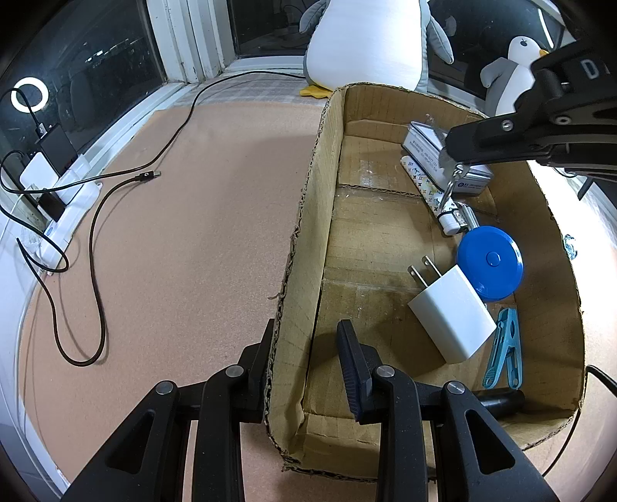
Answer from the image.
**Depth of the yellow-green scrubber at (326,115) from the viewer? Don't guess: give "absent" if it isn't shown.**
absent

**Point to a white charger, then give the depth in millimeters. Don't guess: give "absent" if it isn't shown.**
(451,313), 107 millimeters

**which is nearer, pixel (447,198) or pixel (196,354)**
Pixel (196,354) is the nearer one.

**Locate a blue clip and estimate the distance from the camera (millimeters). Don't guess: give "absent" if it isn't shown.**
(503,348), 105 millimeters

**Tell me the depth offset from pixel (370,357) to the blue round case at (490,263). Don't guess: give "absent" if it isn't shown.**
It's 27 millimeters farther away.

